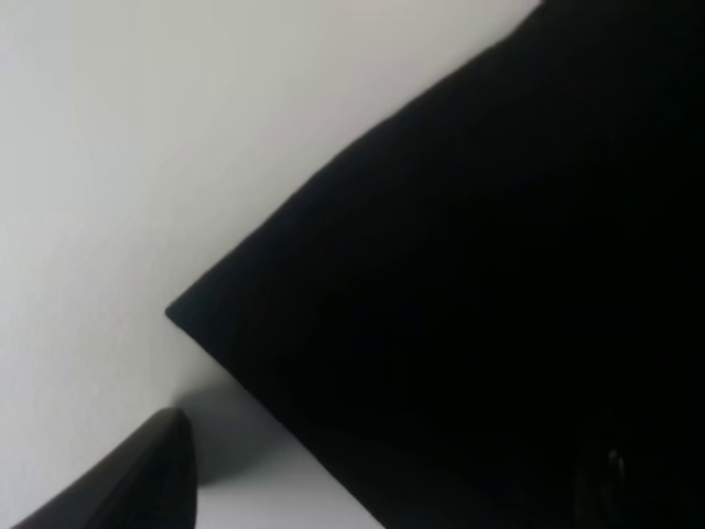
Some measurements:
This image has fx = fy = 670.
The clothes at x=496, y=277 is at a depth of 0.11 m.
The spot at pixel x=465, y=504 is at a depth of 0.12 m.
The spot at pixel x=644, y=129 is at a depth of 0.11 m.
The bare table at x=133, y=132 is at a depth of 0.12 m.
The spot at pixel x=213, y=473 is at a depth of 0.13 m.
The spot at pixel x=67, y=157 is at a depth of 0.12 m.
